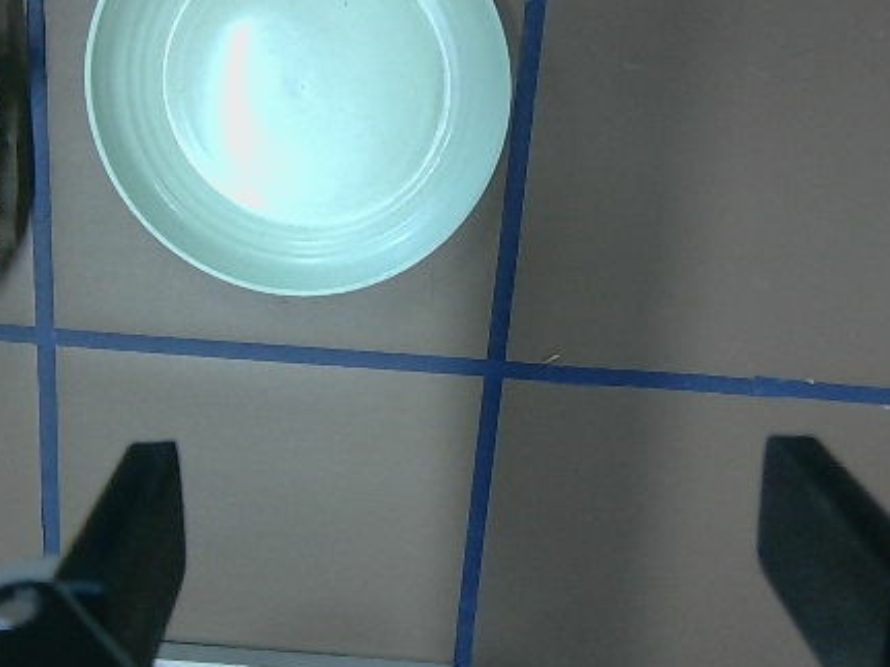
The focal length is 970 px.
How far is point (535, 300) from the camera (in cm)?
50.2
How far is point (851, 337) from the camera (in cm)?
50.4
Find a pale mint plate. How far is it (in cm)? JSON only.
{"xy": [296, 81], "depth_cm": 46.6}
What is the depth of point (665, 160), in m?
0.479
